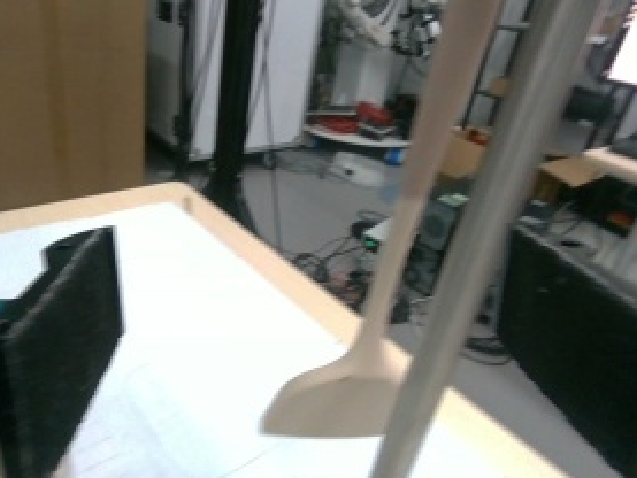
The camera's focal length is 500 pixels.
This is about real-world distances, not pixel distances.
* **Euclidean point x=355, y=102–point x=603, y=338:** 3.2 m
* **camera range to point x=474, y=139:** 2.8 m
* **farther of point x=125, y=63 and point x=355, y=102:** point x=355, y=102
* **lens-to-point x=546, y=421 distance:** 1.4 m
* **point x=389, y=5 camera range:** 2.8 m
